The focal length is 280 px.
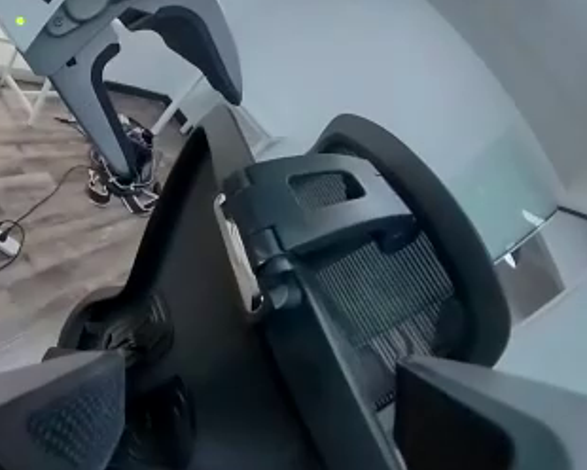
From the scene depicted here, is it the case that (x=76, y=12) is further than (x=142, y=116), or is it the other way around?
(x=142, y=116)

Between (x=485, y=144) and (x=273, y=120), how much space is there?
1749 mm

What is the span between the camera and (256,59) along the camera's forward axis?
2222 mm

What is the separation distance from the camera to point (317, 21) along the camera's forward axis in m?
2.06

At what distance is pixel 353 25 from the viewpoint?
2.02 meters

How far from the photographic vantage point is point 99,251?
1.10 meters

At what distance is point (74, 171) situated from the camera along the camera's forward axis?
1209mm

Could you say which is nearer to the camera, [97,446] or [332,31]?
[97,446]

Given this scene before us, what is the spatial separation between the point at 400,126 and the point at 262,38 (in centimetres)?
138.4

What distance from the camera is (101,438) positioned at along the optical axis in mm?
63

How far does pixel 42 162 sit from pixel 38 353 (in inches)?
37.51

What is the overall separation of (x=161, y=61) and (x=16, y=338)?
2368mm

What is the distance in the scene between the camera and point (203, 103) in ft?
7.76

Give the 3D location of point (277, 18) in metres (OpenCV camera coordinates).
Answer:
(-0.079, -1.867, 2.098)

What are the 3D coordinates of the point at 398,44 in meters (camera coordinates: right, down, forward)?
(0.885, -1.494, 2.002)

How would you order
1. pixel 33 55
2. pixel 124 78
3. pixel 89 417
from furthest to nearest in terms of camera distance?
pixel 124 78 > pixel 33 55 > pixel 89 417

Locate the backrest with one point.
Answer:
(300, 292)

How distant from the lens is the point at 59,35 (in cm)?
10.9
